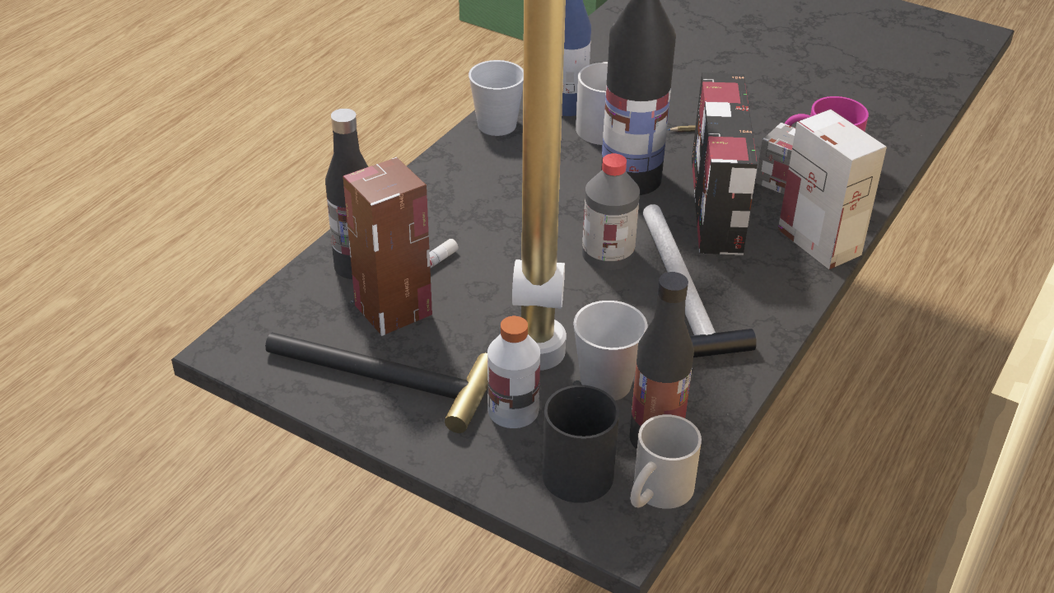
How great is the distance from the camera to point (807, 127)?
64.88 inches

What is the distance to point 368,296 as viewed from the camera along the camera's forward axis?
5.189ft

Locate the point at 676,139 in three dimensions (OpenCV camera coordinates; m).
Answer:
(0.224, -0.235, 1.938)

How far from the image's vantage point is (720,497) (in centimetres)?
228.9

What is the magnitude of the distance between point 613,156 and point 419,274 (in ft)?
0.956

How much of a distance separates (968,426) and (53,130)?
221.0cm

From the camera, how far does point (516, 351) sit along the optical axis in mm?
1416

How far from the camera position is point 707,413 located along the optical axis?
150.0cm

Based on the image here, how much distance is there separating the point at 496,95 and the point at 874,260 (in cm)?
124.4

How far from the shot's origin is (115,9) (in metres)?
3.623

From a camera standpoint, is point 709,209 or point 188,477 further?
point 188,477

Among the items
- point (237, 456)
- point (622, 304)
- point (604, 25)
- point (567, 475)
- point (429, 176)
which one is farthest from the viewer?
point (237, 456)

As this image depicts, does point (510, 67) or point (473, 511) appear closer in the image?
point (473, 511)

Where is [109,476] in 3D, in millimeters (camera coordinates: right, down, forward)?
(-744, 321, 2306)

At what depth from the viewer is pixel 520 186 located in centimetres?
184.0

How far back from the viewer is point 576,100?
77.51 inches

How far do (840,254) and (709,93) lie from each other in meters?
0.282
